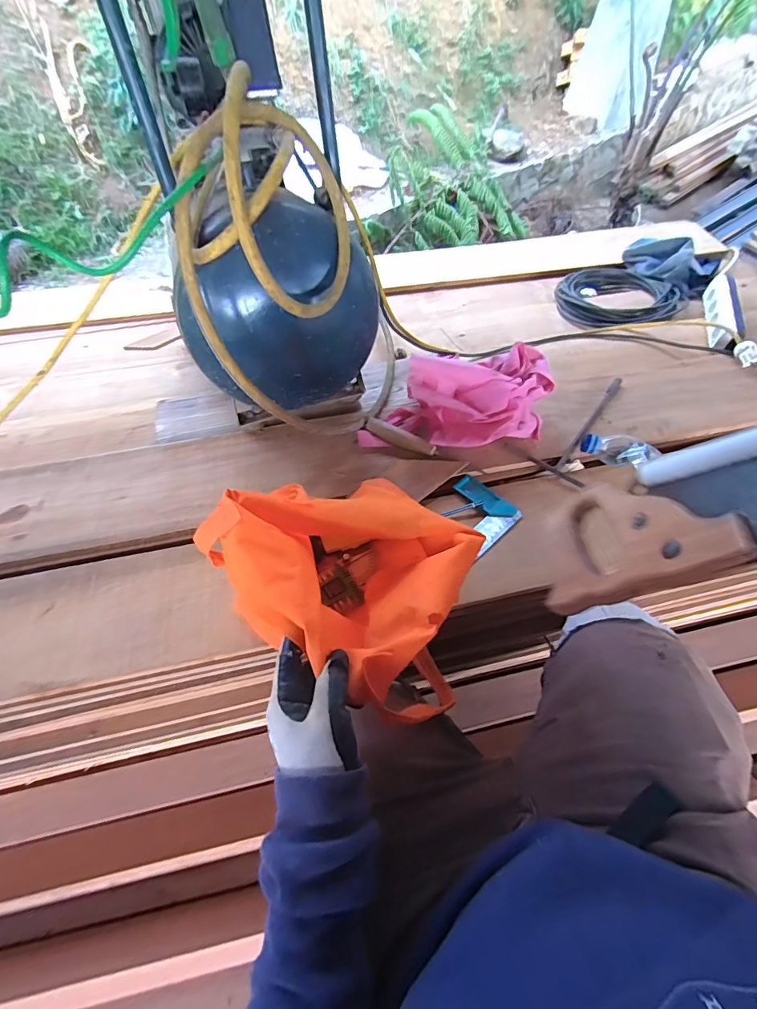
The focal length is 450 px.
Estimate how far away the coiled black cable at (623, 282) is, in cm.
112.8
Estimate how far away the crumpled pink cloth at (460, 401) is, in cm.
74.3
